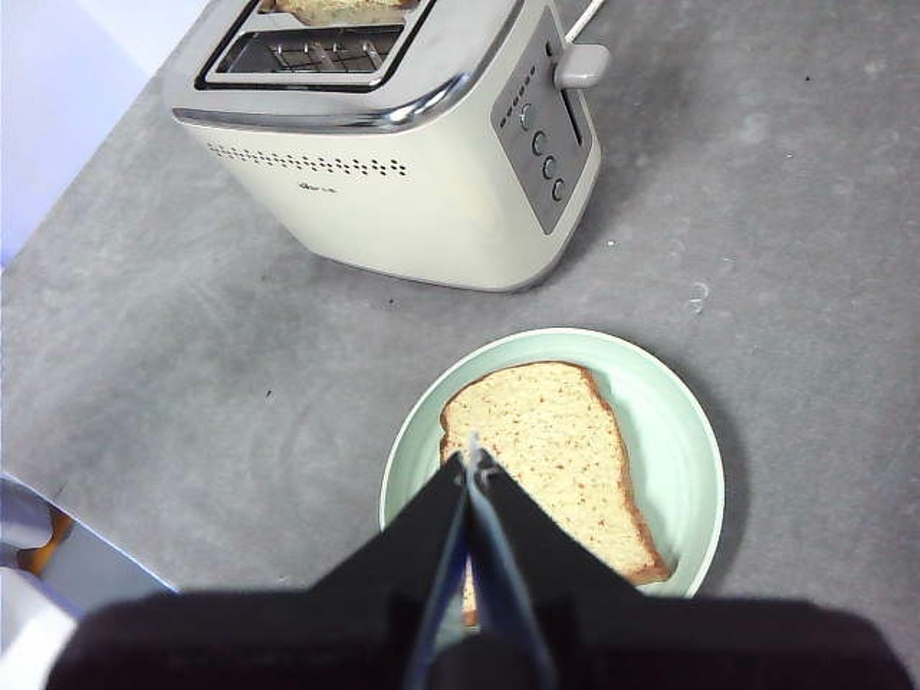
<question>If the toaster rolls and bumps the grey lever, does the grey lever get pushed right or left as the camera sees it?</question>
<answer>right</answer>
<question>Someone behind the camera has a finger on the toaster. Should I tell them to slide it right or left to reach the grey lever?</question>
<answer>right</answer>
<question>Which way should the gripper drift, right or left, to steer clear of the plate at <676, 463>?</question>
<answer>left</answer>
